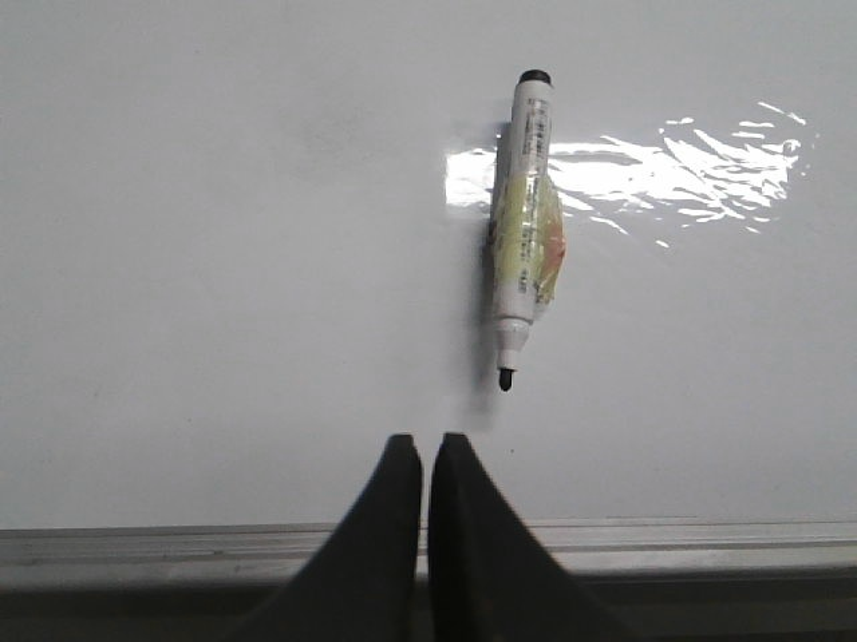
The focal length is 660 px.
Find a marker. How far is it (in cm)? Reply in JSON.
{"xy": [528, 214], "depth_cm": 25.1}
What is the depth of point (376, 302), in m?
0.263
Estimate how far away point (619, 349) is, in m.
0.260
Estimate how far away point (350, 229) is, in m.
0.272
